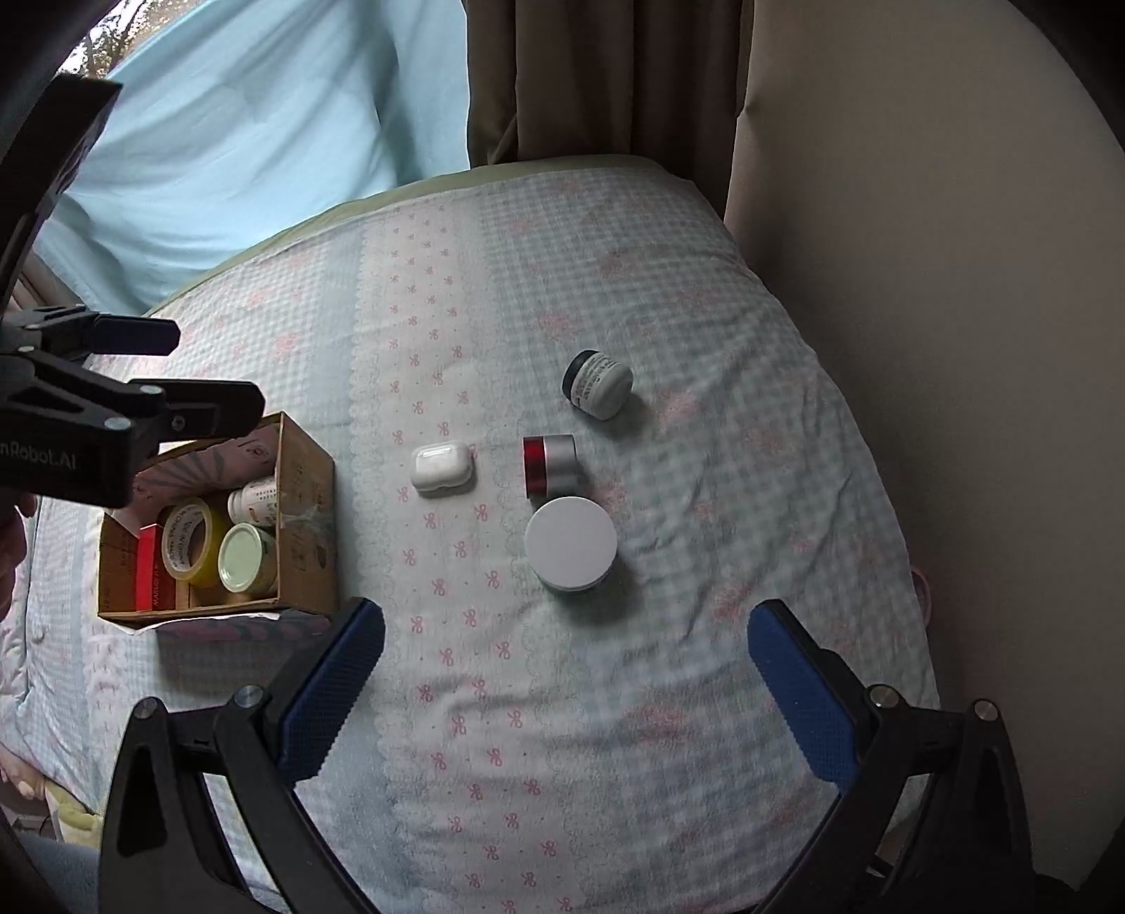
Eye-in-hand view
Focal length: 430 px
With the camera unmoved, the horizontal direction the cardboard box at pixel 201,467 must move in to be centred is right.
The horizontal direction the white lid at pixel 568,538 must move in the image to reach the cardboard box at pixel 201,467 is left.
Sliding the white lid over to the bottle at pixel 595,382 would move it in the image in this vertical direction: up.
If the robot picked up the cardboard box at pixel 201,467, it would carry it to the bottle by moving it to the right in the frame.
